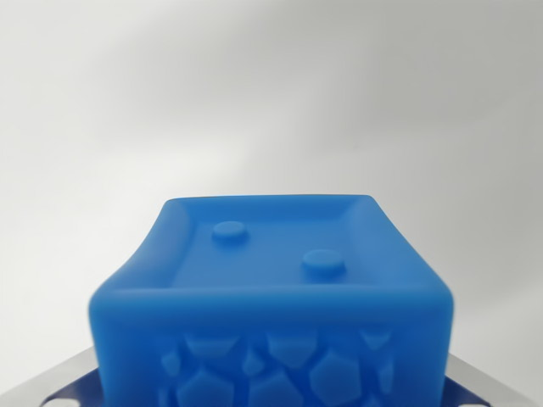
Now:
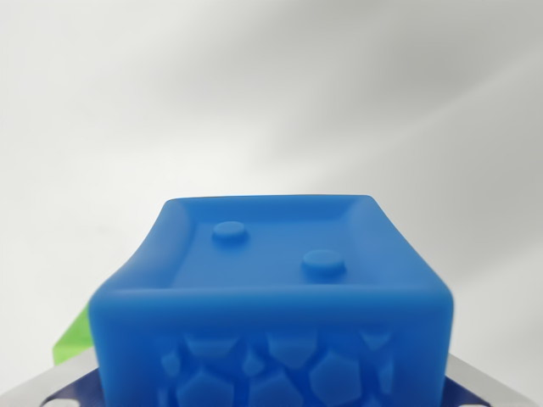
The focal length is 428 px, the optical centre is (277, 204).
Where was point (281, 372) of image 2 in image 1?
moved
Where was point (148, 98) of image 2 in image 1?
out of view
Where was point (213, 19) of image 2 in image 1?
out of view
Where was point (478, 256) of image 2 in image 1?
out of view
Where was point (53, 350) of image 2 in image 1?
out of view
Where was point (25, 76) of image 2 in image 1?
out of view
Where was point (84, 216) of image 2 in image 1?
out of view
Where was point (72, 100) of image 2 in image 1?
out of view
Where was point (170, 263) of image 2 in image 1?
on the gripper
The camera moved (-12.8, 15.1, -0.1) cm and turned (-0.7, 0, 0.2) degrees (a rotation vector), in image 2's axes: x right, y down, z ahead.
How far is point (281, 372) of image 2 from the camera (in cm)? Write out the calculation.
Same point in image 1: it moved, so can't triangulate
Estimated depth ≈ 7.1 cm
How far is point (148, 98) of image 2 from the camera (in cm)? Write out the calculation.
Same point in image 1: out of view, so can't triangulate
Estimated depth ≈ 26.3 cm
